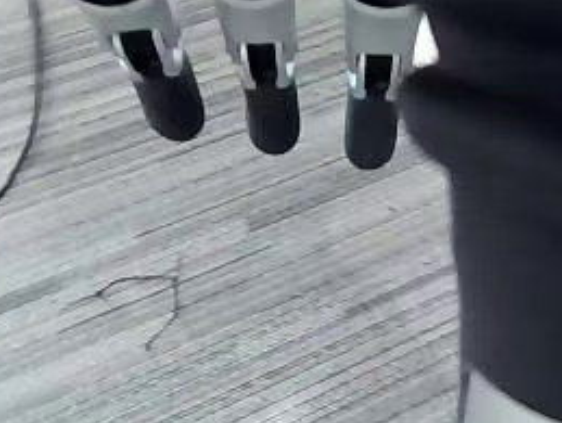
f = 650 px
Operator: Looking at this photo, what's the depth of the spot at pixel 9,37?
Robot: 79 centimeters.
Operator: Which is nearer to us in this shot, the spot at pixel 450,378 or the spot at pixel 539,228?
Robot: The spot at pixel 539,228.
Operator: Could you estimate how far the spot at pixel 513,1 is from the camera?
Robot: 9 centimeters.
